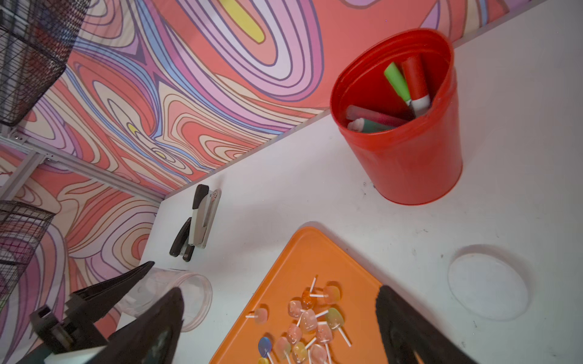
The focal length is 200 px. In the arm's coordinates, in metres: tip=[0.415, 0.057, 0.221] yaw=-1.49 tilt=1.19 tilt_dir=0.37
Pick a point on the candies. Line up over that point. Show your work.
Candies: pixel (308, 322)
Going straight down, the gripper lands at: (389, 325)
Gap right in the picture ≈ -0.096 m
Gap up in the picture ≈ 0.005 m
Picture right, in the arm's axes = (cos(yaw), sin(yaw)) = (cos(-1.49), sin(-1.49)) = (0.081, -0.997)
Picture up, in the arm's axes = (-sin(yaw), cos(yaw)) = (0.997, 0.081)
Move = gap right × picture right + gap up × picture up = -0.096 × (0.081, -0.997) + 0.005 × (0.997, 0.081) = (-0.003, 0.096) m
Target = tip + move = (0.415, 0.057) + (-0.003, 0.096) = (0.412, 0.153) m
Length of the move = √((-0.003)² + 0.096²) = 0.096 m
Lined up already (within 0.02 m)? 0.096 ≥ 0.02, so no
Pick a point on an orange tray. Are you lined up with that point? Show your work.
Orange tray: pixel (302, 252)
Going straight down, the gripper lands at: (389, 325)
Gap right in the picture ≈ -0.107 m
Gap up in the picture ≈ 0.096 m
Picture right, in the arm's axes = (cos(yaw), sin(yaw)) = (cos(-1.49), sin(-1.49)) = (0.081, -0.997)
Picture up, in the arm's axes = (-sin(yaw), cos(yaw)) = (0.997, 0.081)
Move = gap right × picture right + gap up × picture up = -0.107 × (0.081, -0.997) + 0.096 × (0.997, 0.081) = (0.087, 0.114) m
Target = tip + move = (0.415, 0.057) + (0.087, 0.114) = (0.502, 0.171) m
Length of the move = √(0.087² + 0.114²) = 0.143 m
Lined up (within 0.02 m)? 0.143 ≥ 0.02, so no
